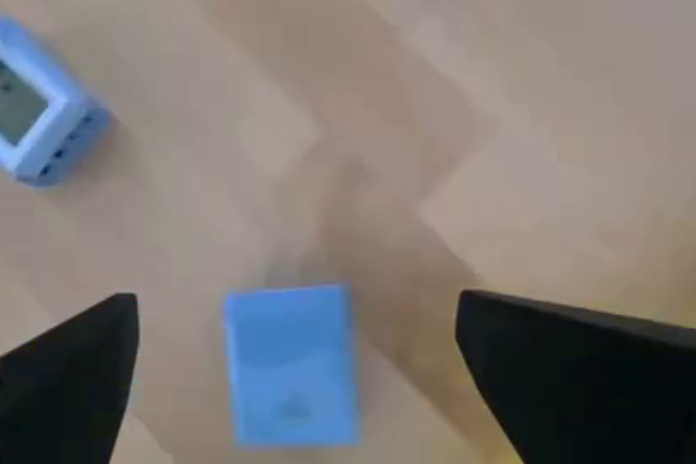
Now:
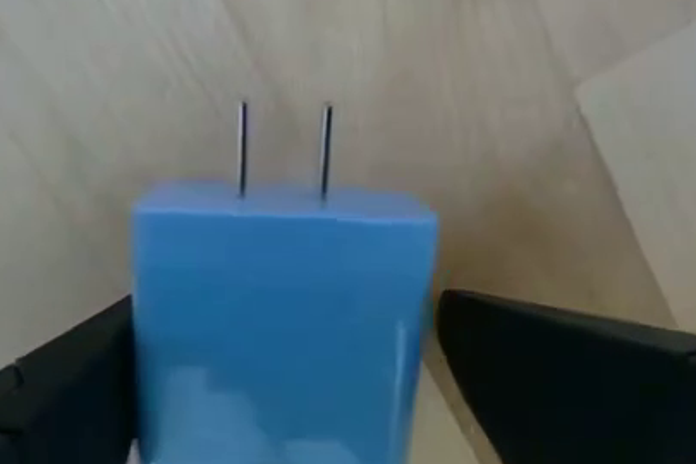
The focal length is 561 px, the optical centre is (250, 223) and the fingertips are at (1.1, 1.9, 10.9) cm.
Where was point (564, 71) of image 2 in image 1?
[406, 205]
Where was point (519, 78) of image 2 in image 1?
[388, 214]
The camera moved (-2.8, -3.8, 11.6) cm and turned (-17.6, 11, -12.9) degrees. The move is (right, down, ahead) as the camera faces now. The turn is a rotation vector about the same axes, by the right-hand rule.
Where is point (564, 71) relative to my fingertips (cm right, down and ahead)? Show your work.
Same point in image 1: (406, 205)
Lens distortion: small
Corrected for the turn = (406, 205) rotated by (17.6, -11, 12.9) degrees = (319, 55)
Disparity in x = 319 − 564 = -245 px
Pixels from centre = 319 − 250 = 69 px
Depth = (focal length × move right − pixels from centre × move ahead) / disparity = (561 × (-2.8) − 69 × 11.6) / (-245) = (-1570.8 − 800.4) / (-245) = -2371.2 / (-245) = 9.7 cm
Right of the camera = (x − centre x) × depth / focal length = (564 − 250) × 9.7 / 561 = 5.4 cm
Down from the camera = (y − centre y) × depth / focal length = (71 − 223) × 9.7 / 561 = -2.6 cm
From the fingertips = (right, down, depth) − fingertips = (5.4, -2.6, 9.7) − (1.1, 1.9, 10.9) = (4.3, -4.5, -1.2) cm
Would the fingertips close on that exact spot? no
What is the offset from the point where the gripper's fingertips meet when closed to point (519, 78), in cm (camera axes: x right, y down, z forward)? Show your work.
Same point in image 1: (388, 214)
Lens distortion: small
Corrected for the turn = (388, 214) rotated by (17.6, -11, 12.9) degrees = (300, 59)
Disparity in x = 300 − 519 = -219 px
Pixels from centre = 300 − 250 = 50 px
Depth = (focal length × move right − pixels from centre × move ahead) / disparity = (561 × (-2.8) − 50 × 11.6) / (-219) = (-1570.8 − 580) / (-219) = -2150.8 / (-219) = 9.8 cm
Right of the camera = (x − centre x) × depth / focal length = (519 − 250) × 9.8 / 561 = 4.7 cm
Down from the camera = (y − centre y) × depth / focal length = (78 − 223) × 9.8 / 561 = -2.5 cm
From the fingertips = (right, down, depth) − fingertips = (4.7, -2.5, 9.8) − (1.1, 1.9, 10.9) = (3.6, -4.4, -1.1) cm
Would the fingertips close on that exact spot? no
